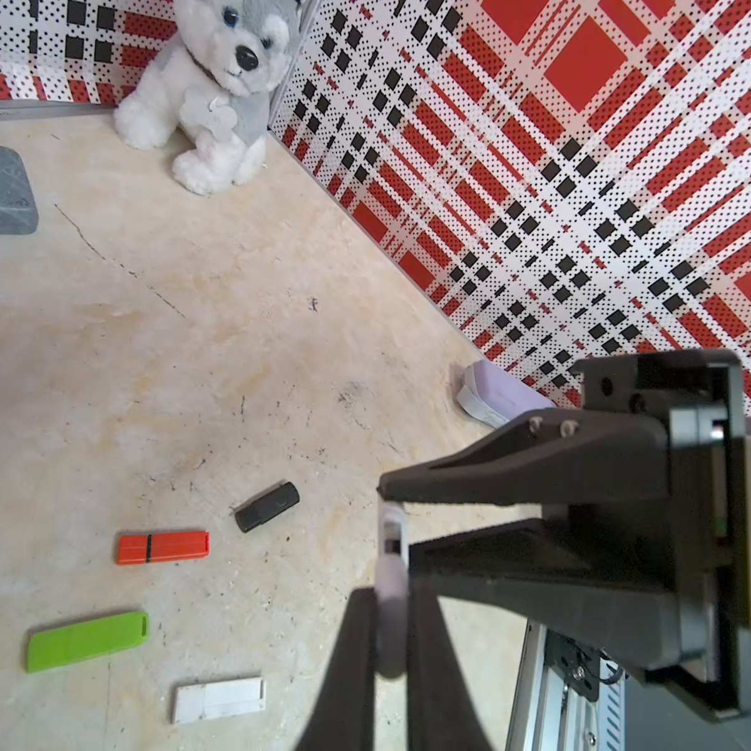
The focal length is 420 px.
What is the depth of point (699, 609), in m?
0.118
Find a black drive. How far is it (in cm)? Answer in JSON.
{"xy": [266, 506], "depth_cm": 34.8}
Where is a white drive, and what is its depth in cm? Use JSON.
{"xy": [218, 699], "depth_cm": 26.9}
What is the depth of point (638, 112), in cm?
53.0
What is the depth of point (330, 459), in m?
0.417
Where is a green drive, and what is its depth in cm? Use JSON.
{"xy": [87, 640], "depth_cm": 24.8}
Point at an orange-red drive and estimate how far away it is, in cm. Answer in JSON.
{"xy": [162, 548], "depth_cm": 29.2}
